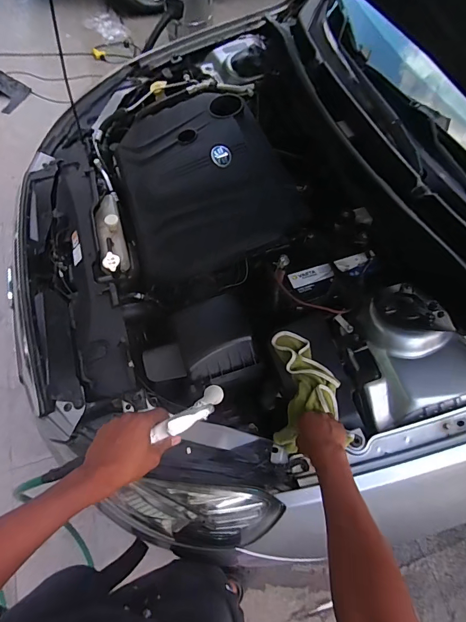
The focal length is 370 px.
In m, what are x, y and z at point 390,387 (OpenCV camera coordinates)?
(0.311, 0.150, 0.735)

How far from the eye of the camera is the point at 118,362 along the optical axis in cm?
84.2

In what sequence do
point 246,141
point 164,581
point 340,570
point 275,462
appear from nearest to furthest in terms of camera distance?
point 340,570
point 164,581
point 275,462
point 246,141

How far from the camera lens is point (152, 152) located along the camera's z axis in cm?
108.4

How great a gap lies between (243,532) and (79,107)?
4.560ft

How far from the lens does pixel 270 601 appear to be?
3.784ft

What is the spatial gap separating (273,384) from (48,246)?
74.6 centimetres

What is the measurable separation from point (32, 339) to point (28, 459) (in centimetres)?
62.3

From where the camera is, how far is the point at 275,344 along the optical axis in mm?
779

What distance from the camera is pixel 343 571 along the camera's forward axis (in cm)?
39.9

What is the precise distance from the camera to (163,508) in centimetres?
76.9

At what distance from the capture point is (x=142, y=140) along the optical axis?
44.11 inches

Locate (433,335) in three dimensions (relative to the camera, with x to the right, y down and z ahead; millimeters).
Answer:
(401, 49, 742)

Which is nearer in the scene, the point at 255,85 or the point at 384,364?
the point at 384,364

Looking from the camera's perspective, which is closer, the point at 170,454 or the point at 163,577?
the point at 163,577

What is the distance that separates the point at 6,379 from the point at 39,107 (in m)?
1.831

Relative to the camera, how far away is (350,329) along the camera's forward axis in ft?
2.636

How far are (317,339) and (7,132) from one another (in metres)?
2.408

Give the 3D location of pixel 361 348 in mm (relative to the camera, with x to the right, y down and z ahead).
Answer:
(270, 80, 781)

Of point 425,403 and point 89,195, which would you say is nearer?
point 425,403

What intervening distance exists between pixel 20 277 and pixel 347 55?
1.132 meters

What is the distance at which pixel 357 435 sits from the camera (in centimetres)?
69.7

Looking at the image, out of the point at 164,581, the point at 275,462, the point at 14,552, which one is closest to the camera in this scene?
the point at 14,552
